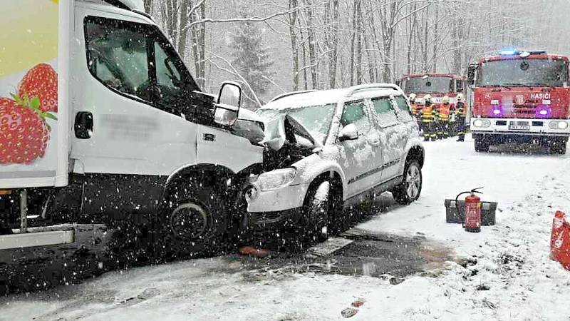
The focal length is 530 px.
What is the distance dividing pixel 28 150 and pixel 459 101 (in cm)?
2025

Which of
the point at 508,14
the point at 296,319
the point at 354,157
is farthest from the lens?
the point at 508,14

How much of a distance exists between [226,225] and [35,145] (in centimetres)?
234

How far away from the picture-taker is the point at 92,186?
511 cm

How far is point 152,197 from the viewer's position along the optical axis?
5457 millimetres

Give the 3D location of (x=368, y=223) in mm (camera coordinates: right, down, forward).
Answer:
(1192, 898, 7527)

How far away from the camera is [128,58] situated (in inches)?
210

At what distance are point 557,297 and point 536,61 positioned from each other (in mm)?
12233

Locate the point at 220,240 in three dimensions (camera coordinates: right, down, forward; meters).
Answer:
(-0.78, 0.97, 6.38)

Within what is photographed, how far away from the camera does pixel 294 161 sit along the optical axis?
251 inches

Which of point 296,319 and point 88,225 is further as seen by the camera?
point 88,225

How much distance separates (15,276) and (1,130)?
1778mm

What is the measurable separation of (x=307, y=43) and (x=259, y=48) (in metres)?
10.3

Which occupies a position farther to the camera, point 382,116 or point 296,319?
point 382,116

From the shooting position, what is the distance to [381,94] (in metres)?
8.49

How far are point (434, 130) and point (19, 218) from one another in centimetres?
1935

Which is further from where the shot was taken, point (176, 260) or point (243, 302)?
point (176, 260)

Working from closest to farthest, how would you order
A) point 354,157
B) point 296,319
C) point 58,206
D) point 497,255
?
point 296,319 < point 58,206 < point 497,255 < point 354,157

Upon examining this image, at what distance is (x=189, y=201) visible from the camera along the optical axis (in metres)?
5.79

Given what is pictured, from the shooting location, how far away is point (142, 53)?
5449mm

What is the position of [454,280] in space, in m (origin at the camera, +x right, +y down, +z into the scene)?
(1.59, 1.13, 4.98)

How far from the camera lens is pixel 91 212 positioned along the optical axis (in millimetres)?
5137

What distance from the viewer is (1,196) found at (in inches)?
182
